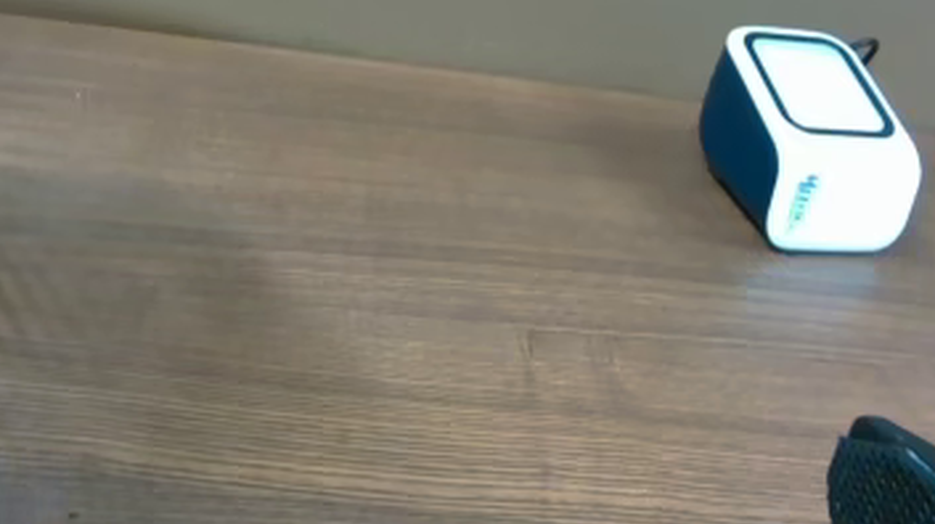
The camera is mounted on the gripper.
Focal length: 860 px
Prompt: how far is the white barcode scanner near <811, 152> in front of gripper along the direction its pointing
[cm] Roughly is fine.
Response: 34

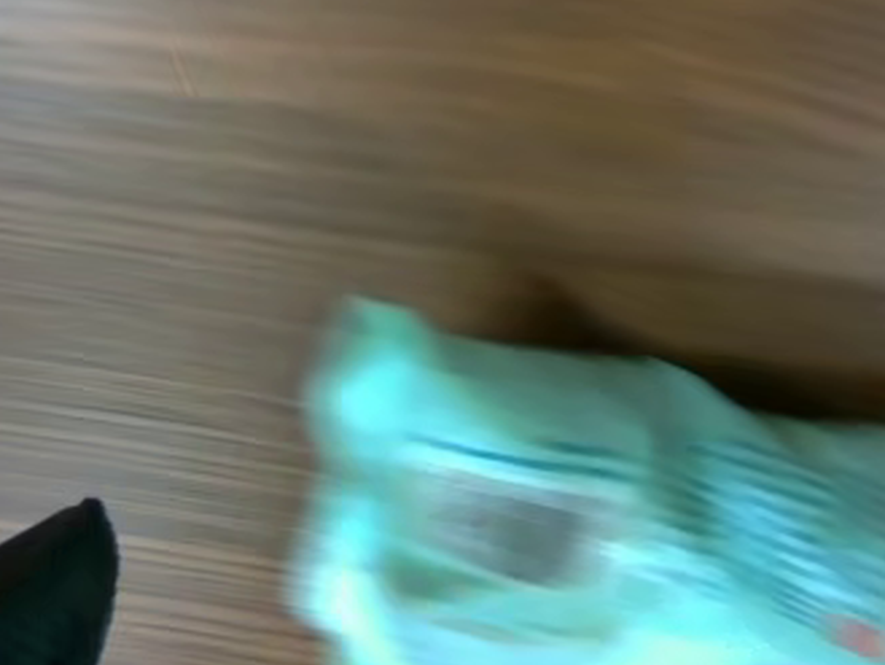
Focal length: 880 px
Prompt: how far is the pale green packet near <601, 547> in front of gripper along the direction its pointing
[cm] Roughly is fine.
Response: 4

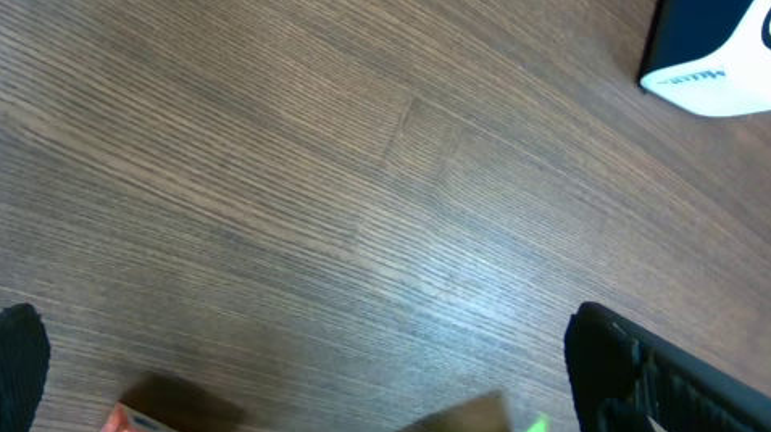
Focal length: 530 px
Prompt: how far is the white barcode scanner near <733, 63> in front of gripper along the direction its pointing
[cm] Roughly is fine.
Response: 22

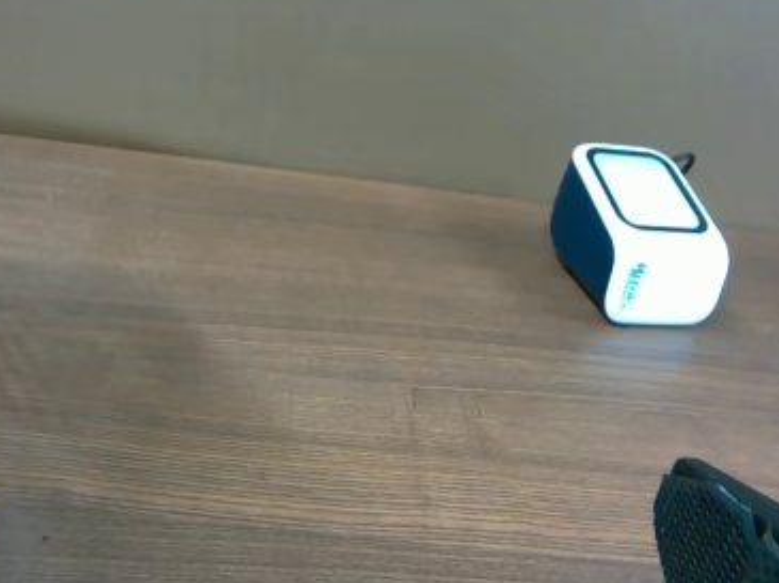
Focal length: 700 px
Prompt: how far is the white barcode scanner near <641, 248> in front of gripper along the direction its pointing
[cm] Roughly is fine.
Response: 34

